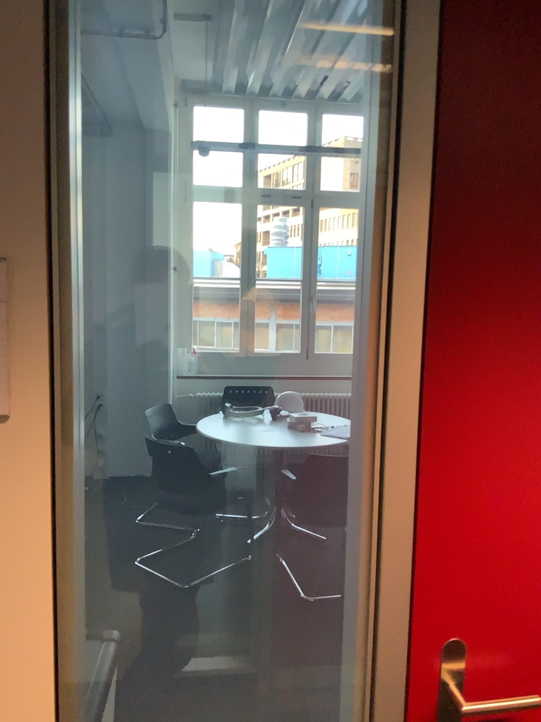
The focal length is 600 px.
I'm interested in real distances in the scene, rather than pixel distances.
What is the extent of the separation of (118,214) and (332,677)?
2.12 meters

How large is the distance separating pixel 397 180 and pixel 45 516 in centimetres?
69

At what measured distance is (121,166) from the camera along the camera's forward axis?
89.5 inches

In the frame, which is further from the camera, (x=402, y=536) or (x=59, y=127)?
(x=402, y=536)

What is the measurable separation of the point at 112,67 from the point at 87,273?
1.88 m

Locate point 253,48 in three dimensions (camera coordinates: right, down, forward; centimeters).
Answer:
(-11, -212, 416)

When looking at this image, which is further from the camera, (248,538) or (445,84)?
(248,538)

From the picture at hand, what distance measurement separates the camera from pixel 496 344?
90 centimetres

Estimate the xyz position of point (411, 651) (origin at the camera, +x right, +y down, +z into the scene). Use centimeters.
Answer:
(22, 47, 94)

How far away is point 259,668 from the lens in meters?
2.66

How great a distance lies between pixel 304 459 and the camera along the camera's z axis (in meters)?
3.24

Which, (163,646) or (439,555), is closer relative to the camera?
(439,555)

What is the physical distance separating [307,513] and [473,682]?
2.61 meters

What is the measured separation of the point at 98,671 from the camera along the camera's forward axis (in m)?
2.59

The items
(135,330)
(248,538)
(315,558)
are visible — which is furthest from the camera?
(248,538)

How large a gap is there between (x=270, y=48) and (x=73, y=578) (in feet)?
13.5

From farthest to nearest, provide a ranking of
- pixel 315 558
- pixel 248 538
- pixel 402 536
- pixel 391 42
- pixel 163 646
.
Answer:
pixel 248 538, pixel 315 558, pixel 163 646, pixel 402 536, pixel 391 42

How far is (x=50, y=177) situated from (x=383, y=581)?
2.47 feet

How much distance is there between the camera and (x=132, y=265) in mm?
2264

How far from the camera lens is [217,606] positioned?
3174mm

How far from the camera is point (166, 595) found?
3268 millimetres

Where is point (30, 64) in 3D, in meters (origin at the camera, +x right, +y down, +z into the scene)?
(-0.31, -0.38, 0.79)

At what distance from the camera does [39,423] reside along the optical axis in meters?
0.83
